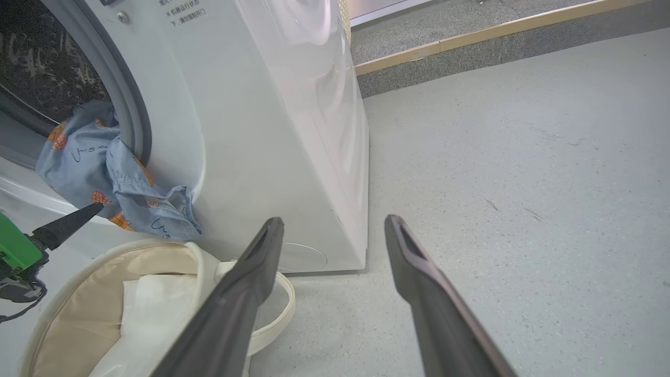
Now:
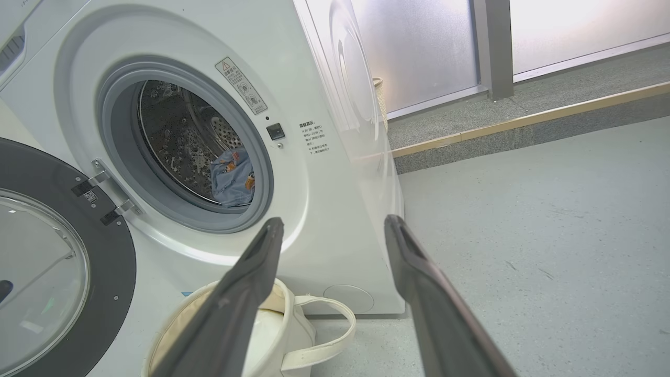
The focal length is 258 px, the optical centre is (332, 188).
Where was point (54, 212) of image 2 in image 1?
out of view
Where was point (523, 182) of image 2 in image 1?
[509, 103]
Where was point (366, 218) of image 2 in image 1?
[300, 153]
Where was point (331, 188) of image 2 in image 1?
[230, 104]
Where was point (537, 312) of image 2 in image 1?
[521, 262]
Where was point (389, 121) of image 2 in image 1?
[354, 29]
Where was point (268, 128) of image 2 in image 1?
out of view
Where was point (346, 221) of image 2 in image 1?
[270, 160]
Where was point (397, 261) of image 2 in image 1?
on the gripper
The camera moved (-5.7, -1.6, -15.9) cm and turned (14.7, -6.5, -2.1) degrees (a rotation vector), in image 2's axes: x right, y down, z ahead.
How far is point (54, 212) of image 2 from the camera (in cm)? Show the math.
Same point in image 1: out of view, so can't triangulate
Depth ≈ 42.1 cm
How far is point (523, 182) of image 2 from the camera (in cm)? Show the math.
Same point in image 1: (509, 103)
Lens distortion: small
Corrected for the turn = (509, 103) rotated by (-14.7, 6.5, 2.1) degrees = (548, 175)
Parallax in x = 548 − 523 = 25 px
Pixels from centre = 548 − 332 = 216 px
Depth = (focal length × move right − pixels from centre × move ahead) / parallax = (258 × (-5.7) − 216 × (-15.9)) / 25 = (-1470.6 − (-3434.4)) / 25 = 1963.8 / 25 = 78.6 cm
